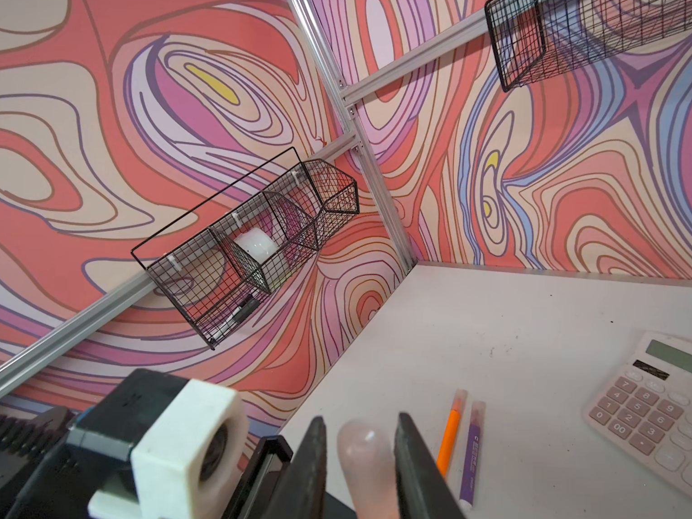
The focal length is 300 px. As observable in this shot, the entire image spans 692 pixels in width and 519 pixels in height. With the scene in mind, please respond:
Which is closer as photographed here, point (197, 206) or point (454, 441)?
point (454, 441)

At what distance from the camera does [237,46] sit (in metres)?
0.604

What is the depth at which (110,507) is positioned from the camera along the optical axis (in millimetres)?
109

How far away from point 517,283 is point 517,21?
43.4cm

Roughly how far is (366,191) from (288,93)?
290mm

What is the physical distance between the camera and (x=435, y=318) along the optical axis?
66.0 cm

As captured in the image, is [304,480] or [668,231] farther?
[668,231]

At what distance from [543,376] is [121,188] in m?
0.718

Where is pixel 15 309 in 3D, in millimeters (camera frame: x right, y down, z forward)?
(-462, 66, 441)

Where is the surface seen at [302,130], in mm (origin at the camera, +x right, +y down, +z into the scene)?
(-99, -277, 698)

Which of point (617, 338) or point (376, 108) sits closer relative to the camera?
point (617, 338)

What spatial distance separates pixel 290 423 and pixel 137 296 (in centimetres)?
36.0

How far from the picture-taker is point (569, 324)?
0.496 meters

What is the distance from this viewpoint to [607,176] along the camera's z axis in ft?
1.585

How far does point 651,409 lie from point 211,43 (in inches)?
33.31

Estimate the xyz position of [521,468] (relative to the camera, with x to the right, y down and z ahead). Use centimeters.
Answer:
(22.2, 24.6, 37.5)

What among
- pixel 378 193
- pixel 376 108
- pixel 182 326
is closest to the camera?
pixel 182 326

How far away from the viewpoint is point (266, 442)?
0.182m

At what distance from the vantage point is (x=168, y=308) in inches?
21.87

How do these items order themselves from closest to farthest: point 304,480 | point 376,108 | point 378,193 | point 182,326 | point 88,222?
point 304,480 → point 88,222 → point 182,326 → point 376,108 → point 378,193

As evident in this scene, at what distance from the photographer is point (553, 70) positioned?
455 millimetres

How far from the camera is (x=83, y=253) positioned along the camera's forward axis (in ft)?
1.579

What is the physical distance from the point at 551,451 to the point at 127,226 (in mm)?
689
